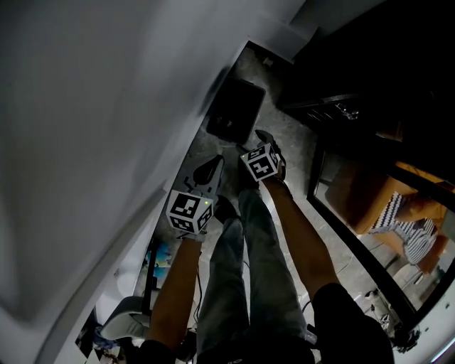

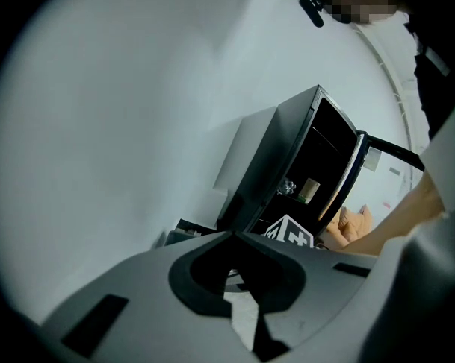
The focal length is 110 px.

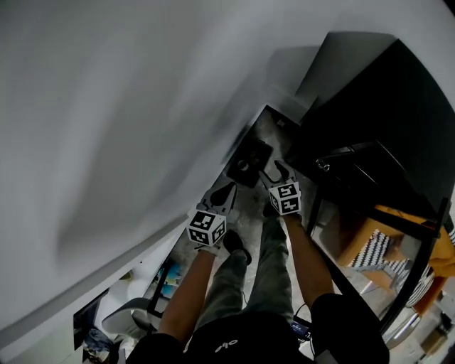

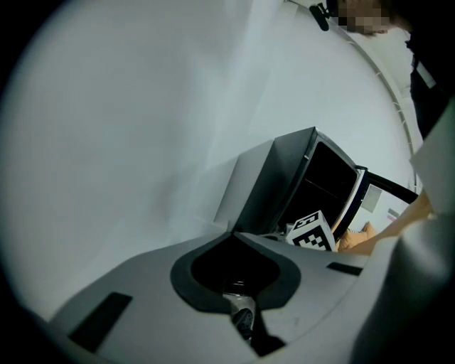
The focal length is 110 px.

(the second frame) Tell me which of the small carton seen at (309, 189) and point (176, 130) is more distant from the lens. the small carton seen at (309, 189)
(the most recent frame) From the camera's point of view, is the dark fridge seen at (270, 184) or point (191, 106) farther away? the dark fridge seen at (270, 184)
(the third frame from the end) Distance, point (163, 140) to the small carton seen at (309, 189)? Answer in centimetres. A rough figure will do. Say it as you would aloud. fifty-eight centimetres
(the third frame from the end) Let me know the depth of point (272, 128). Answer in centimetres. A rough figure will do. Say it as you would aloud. fifty-seven centimetres
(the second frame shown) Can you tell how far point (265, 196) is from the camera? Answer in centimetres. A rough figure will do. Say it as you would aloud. forty-three centimetres
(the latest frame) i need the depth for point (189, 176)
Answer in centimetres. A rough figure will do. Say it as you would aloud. forty centimetres
